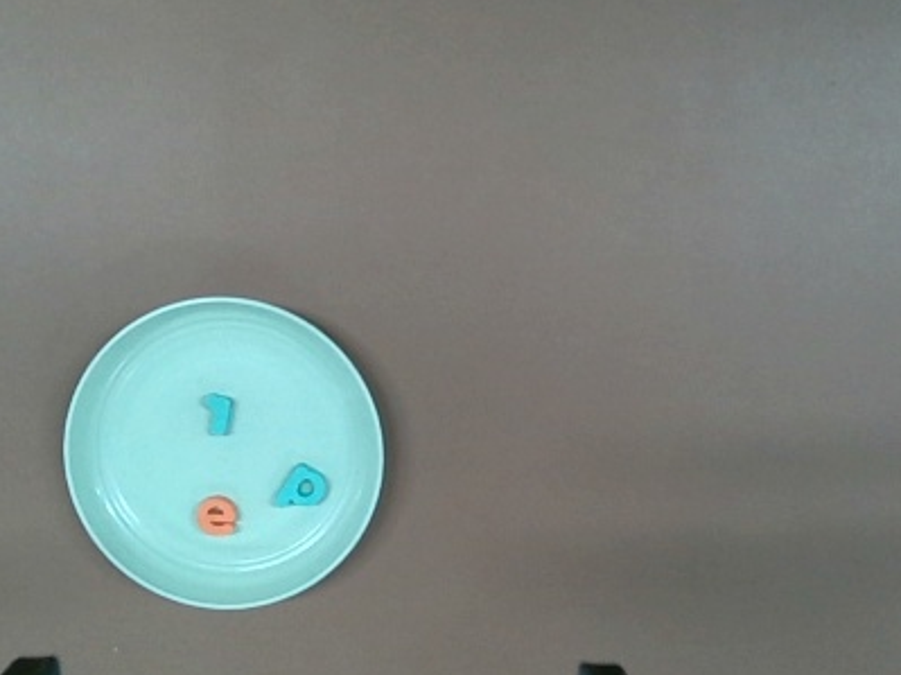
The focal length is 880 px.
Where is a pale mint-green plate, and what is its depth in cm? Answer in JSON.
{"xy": [156, 441], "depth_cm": 56.1}
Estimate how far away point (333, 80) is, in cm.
53.8
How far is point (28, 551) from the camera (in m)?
0.579
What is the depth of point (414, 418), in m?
0.564
